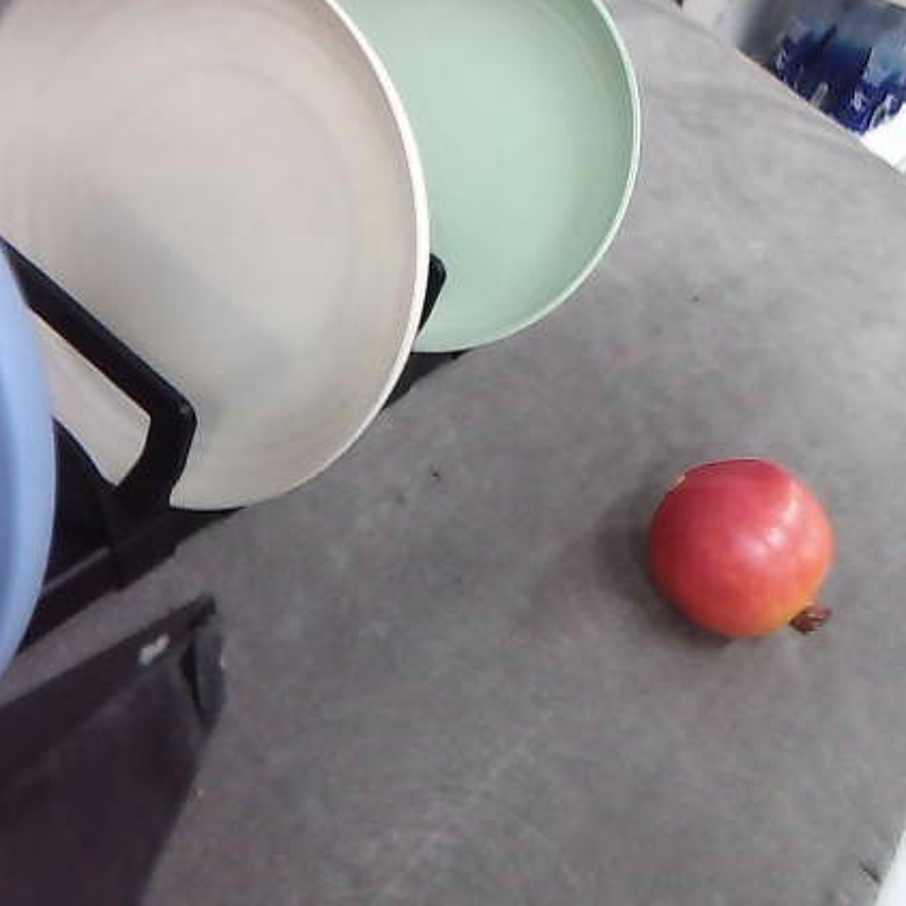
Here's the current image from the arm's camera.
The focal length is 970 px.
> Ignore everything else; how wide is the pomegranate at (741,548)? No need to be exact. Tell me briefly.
That'd be about 83 mm.
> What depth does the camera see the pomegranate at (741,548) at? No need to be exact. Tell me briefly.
Depth: 412 mm.
